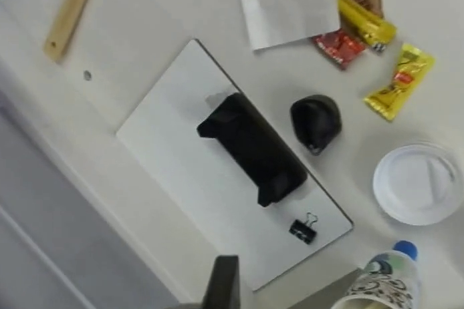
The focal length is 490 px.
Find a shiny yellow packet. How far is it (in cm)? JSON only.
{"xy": [377, 31], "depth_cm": 49.3}
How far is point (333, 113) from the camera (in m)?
0.525
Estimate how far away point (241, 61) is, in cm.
57.5
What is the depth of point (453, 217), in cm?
56.0
